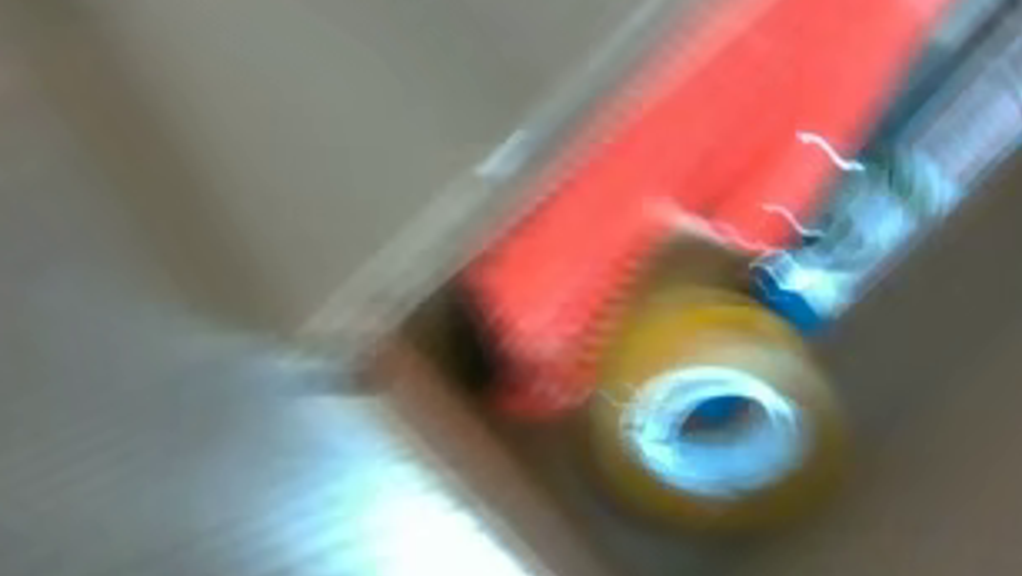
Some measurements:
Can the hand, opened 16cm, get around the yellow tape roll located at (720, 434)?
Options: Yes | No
Yes
